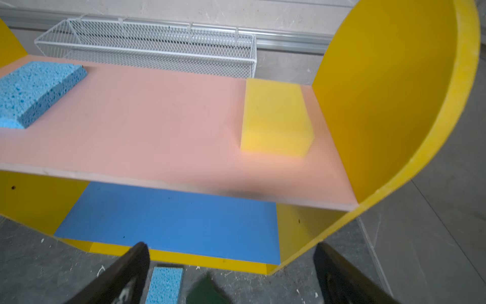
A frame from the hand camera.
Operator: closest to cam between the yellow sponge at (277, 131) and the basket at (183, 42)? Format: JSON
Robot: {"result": "yellow sponge"}
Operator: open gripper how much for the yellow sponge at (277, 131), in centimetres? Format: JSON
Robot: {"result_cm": 7.0}
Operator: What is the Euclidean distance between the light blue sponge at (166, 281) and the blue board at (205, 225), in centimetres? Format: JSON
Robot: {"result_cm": 18.4}
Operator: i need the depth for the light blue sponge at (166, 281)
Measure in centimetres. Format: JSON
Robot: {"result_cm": 43.0}
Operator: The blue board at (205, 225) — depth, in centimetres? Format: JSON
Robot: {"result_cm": 39.3}
